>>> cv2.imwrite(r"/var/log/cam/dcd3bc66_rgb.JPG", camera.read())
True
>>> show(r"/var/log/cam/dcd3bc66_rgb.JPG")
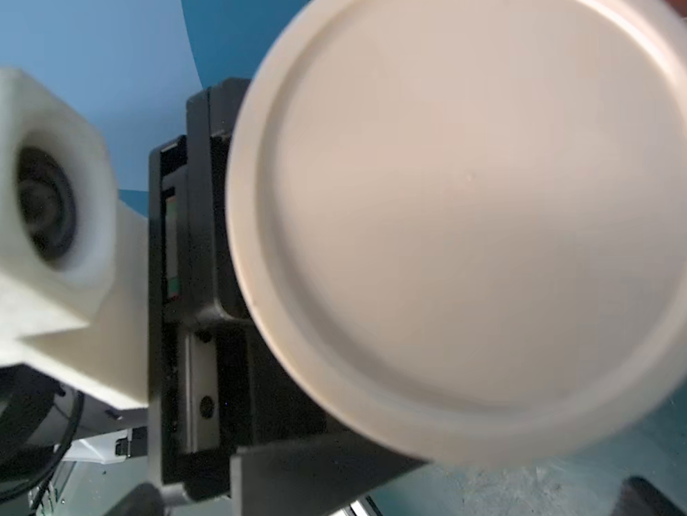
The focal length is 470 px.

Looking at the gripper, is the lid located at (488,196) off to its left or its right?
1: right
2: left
1
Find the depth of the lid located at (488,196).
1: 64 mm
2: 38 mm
1
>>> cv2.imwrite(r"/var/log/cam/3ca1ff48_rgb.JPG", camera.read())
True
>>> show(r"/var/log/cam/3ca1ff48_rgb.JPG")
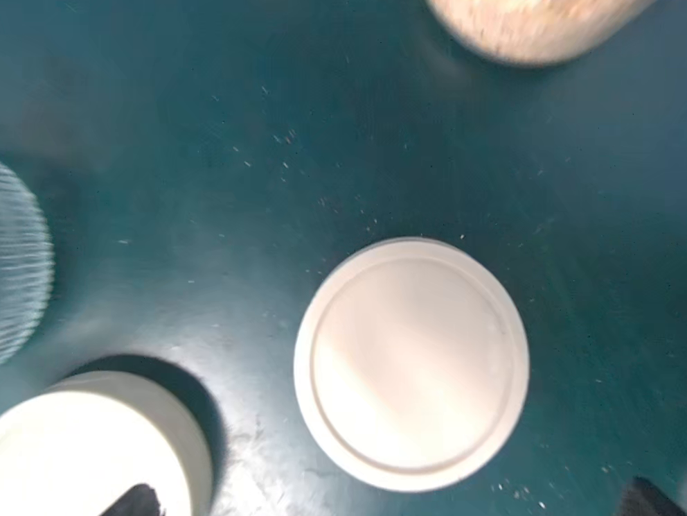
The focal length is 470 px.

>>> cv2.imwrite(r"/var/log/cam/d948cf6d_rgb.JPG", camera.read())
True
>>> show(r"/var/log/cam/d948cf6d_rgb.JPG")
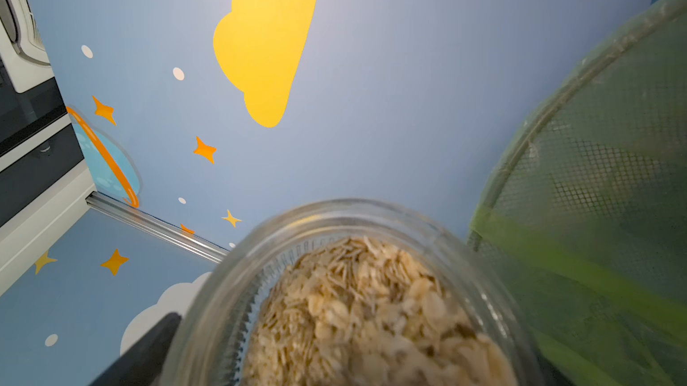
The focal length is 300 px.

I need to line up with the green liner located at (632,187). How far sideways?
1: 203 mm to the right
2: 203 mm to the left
1
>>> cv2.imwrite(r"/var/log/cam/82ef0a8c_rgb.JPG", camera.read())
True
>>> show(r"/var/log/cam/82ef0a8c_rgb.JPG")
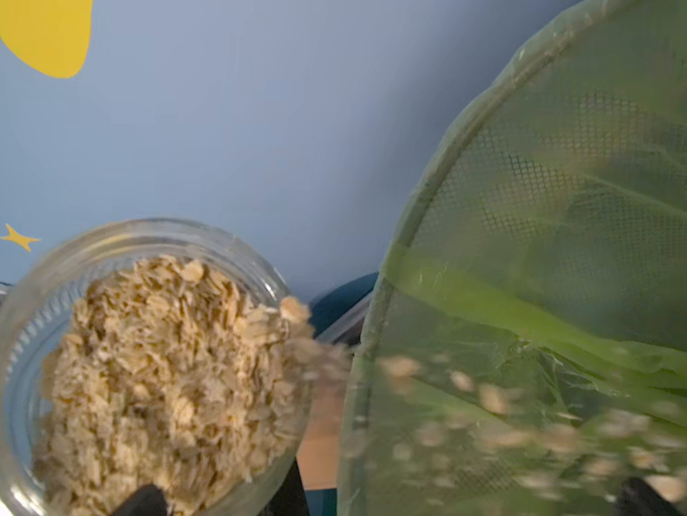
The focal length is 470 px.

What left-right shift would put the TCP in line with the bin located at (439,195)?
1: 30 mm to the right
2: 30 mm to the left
1
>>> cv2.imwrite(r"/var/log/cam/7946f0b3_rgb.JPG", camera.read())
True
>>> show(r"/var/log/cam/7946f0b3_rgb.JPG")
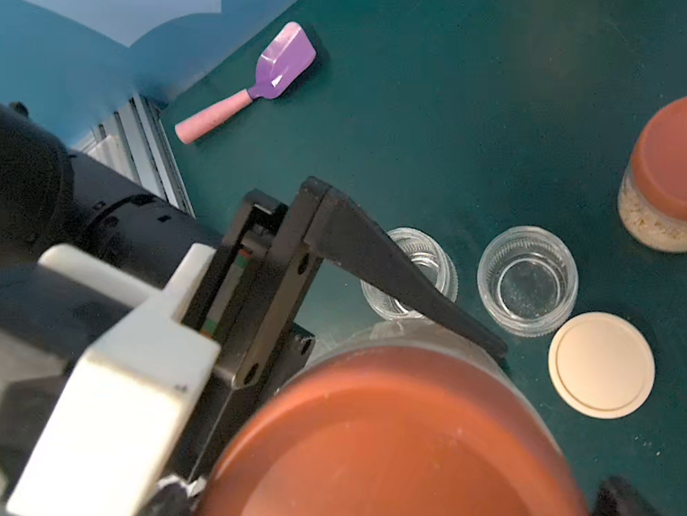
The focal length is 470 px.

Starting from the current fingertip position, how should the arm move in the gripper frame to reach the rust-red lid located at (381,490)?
0 mm to the right, 20 mm up, 11 mm back
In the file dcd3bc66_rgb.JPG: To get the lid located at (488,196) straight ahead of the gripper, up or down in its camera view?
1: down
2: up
2
